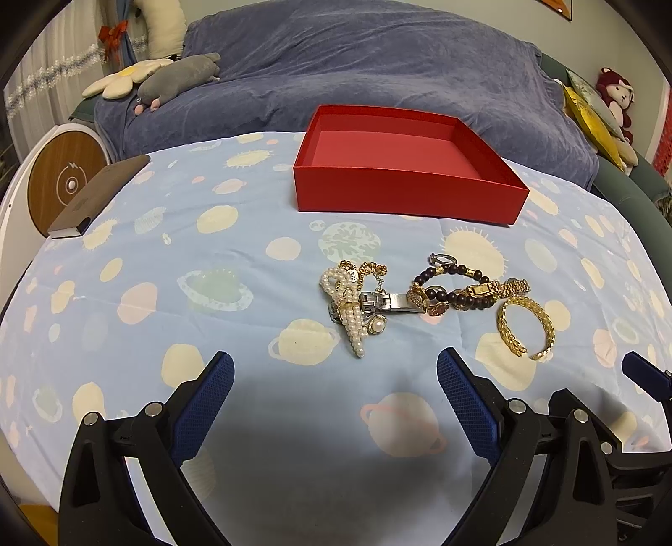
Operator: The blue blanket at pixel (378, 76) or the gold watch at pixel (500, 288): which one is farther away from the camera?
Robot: the blue blanket
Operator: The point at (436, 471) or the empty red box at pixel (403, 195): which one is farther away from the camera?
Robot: the empty red box at pixel (403, 195)
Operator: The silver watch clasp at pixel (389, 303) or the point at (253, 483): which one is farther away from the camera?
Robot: the silver watch clasp at pixel (389, 303)
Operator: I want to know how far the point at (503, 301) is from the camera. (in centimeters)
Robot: 18.6 cm
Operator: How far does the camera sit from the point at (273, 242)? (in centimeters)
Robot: 21.8 cm
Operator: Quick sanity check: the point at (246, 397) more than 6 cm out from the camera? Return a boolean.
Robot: true
